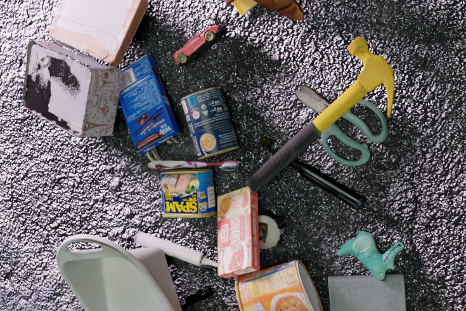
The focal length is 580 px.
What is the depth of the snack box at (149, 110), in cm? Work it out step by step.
Edge pixels: (130, 64), (158, 146)
Actual size ≈ 15.5 cm
Size in the image = sqrt((158 - 130)^2 + (146 - 64)^2) = 87 px
Distance = focal length * actual size / size in the image = 580 * 15.5 / 87 = 103.3 cm
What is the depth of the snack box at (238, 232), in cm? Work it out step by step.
Edge pixels: (236, 189), (239, 275)
Actual size ≈ 14.9 cm
Size in the image = sqrt((239 - 236)^2 + (275 - 189)^2) = 86 px
Distance = focal length * actual size / size in the image = 580 * 14.9 / 86 = 100.5 cm
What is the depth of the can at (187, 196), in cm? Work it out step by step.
Edge pixels: (161, 193), (215, 193)
Actual size ≈ 9.9 cm
Size in the image = 215 - 161 = 54 px
Distance = focal length * actual size / size in the image = 580 * 9.9 / 54 = 106.3 cm
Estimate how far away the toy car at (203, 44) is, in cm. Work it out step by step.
Edge pixels: (175, 63), (223, 25)
Actual size ≈ 10.5 cm
Size in the image = sqrt((223 - 175)^2 + (63 - 25)^2) = 61 px
Distance = focal length * actual size / size in the image = 580 * 10.5 / 61 = 99.8 cm
